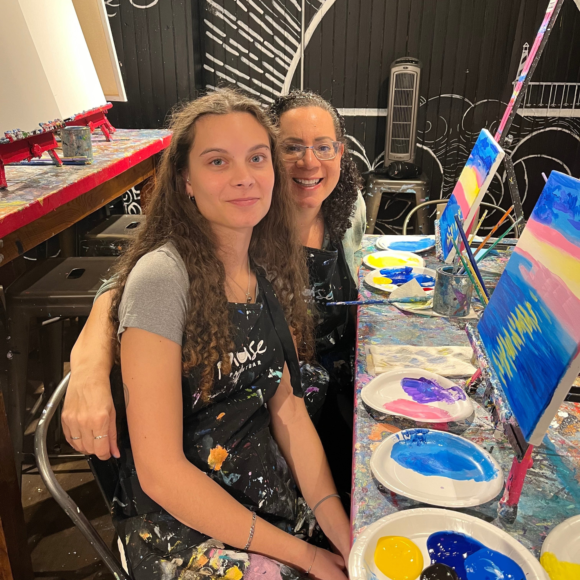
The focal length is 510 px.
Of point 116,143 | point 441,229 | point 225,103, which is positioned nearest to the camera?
point 225,103

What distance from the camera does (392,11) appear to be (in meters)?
4.09

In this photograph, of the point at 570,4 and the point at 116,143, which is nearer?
the point at 116,143

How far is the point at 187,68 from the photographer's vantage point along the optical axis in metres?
4.20

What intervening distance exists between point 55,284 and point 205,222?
1.02 m

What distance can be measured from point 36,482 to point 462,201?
81.8 inches

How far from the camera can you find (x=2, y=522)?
4.70 ft

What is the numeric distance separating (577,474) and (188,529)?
30.7 inches

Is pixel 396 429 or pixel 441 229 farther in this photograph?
pixel 441 229

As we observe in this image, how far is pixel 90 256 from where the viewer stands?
2602 millimetres

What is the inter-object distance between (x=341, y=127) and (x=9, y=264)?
74.8 inches

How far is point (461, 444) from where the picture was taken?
3.33 ft

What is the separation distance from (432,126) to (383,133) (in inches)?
16.2

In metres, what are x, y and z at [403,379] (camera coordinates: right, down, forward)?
(0.28, 0.22, 1.27)

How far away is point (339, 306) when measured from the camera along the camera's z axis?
1816mm

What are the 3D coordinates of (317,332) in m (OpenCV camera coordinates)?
(0.10, 0.15, 1.78)

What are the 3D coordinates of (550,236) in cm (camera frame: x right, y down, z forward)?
(44, -9, 86)

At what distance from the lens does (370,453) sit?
102 cm

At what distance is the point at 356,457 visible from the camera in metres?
1.01

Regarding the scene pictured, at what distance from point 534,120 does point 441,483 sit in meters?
4.07

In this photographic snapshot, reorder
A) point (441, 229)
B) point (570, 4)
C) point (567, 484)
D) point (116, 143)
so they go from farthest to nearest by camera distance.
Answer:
1. point (570, 4)
2. point (116, 143)
3. point (441, 229)
4. point (567, 484)

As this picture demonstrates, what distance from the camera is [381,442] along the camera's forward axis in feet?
3.35

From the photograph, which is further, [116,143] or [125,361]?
[116,143]
